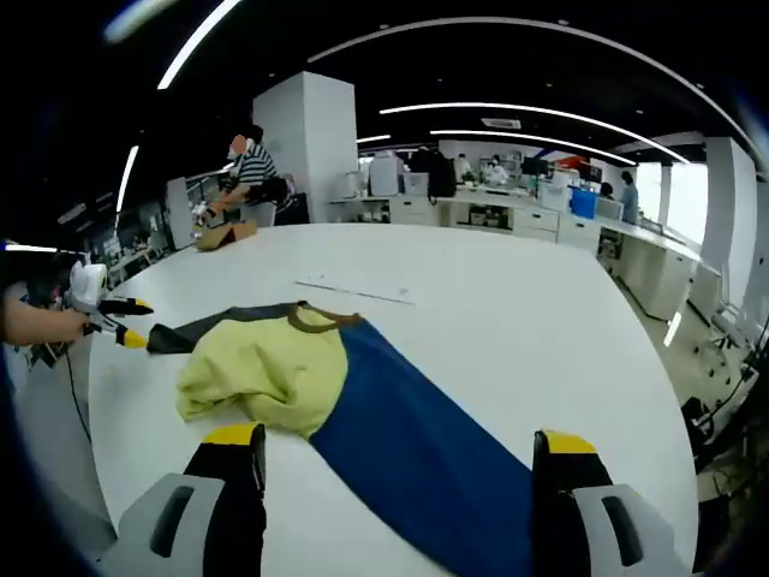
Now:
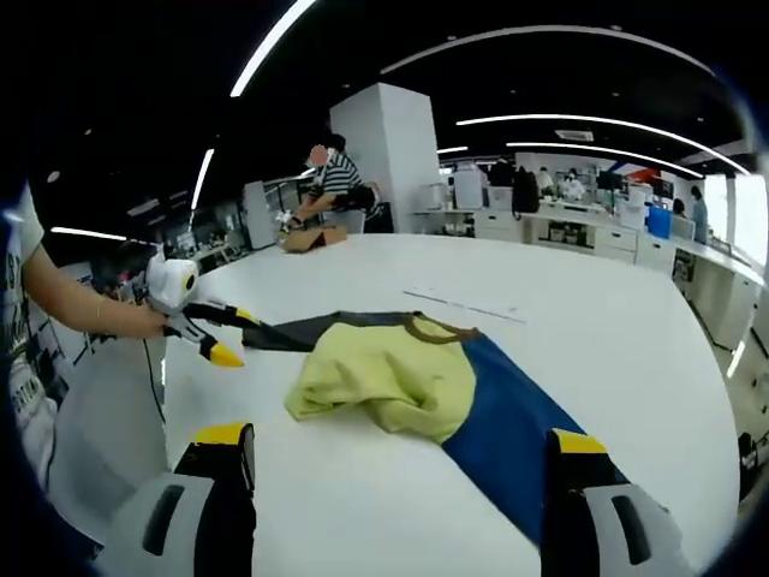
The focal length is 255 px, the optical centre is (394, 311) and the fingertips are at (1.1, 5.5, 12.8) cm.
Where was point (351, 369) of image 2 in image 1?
[218, 365]
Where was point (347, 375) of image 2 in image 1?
[216, 371]
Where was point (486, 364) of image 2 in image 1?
[362, 351]
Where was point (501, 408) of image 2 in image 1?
[373, 396]
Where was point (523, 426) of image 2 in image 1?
[396, 414]
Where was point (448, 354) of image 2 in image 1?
[325, 343]
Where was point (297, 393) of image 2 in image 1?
[182, 394]
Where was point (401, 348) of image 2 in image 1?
[275, 340]
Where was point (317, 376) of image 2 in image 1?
[191, 374]
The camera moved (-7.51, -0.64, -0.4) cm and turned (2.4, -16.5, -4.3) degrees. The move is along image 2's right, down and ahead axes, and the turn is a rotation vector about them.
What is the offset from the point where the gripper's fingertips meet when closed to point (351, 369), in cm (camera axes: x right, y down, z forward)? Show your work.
Same point in image 1: (218, 365)
Lens distortion: too large to triangulate
Depth by eye ~ 27.0 cm
Right of the camera ~ -4.7 cm
Down from the camera ~ 6.3 cm
Offset = (right, down, depth) - fingertips = (-4.7, 6.3, 27.0) - (1.1, 5.5, 12.8) = (-5.8, 0.8, 14.2) cm
Would closing now pinch that exact spot? no
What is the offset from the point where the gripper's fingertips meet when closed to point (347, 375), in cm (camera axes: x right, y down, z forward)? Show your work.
Same point in image 1: (216, 371)
Lens distortion: too large to triangulate
Depth by eye ~ 26.7 cm
Right of the camera ~ -5.1 cm
Down from the camera ~ 7.0 cm
Offset = (right, down, depth) - fingertips = (-5.1, 7.0, 26.7) - (1.1, 5.5, 12.8) = (-6.2, 1.5, 13.9) cm
Would closing now pinch that exact spot? no
